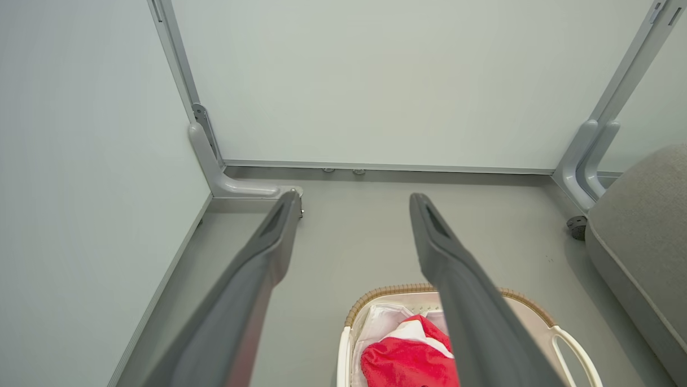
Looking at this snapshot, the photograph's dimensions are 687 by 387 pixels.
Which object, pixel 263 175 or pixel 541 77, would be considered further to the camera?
pixel 263 175

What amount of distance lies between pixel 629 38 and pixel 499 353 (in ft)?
2.736

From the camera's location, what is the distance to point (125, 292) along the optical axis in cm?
39.1

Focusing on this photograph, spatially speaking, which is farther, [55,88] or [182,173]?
[182,173]

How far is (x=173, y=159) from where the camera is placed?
494mm

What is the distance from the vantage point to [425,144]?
2.321 feet

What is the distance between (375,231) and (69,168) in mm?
555

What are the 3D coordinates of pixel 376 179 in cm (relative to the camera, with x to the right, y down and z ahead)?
(10.0, -4.2, 82.5)

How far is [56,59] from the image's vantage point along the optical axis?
269 mm

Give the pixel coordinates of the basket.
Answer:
[573, 352]

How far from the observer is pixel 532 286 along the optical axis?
1.893 ft

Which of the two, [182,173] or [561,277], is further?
[561,277]

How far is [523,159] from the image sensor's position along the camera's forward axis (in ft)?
2.416

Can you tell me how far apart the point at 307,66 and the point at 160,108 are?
0.960 ft

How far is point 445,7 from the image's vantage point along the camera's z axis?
50.3cm

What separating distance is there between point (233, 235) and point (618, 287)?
0.809 metres

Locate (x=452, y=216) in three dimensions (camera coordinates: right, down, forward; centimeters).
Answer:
(28.8, 6.0, 72.0)

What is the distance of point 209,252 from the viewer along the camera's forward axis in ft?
2.047
